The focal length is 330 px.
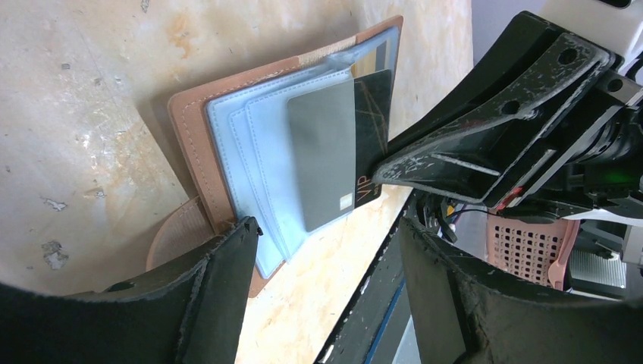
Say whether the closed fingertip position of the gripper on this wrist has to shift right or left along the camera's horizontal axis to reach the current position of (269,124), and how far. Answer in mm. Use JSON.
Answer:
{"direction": "left", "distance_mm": 24}

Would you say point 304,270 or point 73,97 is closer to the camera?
point 73,97

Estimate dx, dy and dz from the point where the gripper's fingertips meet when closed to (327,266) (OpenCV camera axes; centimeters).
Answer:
(0.1, 3.8, 7.4)

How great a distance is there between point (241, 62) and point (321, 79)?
0.125ft

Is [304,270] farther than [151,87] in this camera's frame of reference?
Yes

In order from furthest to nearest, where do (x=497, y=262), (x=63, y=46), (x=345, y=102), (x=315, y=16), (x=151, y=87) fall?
(x=497, y=262) > (x=315, y=16) > (x=345, y=102) > (x=151, y=87) > (x=63, y=46)

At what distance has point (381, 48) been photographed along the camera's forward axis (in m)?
0.171

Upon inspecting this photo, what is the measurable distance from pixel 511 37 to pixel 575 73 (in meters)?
0.042

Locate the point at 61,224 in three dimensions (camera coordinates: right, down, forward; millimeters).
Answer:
(-79, 13, 97)

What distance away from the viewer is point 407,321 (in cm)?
35.5

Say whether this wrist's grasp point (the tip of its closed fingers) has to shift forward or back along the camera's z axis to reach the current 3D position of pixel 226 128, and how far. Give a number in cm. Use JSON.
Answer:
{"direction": "back", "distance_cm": 2.3}

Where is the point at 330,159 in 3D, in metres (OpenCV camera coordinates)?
(0.002, -0.011, 0.165)

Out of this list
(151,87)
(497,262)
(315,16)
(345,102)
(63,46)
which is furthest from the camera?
(497,262)

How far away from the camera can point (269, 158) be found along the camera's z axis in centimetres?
14.4

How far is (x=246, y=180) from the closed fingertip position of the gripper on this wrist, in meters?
0.041

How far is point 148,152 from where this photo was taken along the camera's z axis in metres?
0.116

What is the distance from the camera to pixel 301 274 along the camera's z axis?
0.200m

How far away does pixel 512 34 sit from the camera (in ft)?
0.594

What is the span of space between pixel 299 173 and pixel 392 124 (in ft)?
0.525

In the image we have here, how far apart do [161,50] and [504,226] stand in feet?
2.701

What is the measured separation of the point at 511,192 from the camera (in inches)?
7.92

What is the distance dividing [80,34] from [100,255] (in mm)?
69

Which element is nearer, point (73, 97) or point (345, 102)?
point (73, 97)

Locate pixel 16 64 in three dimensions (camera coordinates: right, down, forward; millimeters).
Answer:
(-82, -31, 86)

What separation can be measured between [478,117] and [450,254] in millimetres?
105

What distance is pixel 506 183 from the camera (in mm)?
197

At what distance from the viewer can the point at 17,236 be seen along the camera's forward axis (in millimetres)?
89
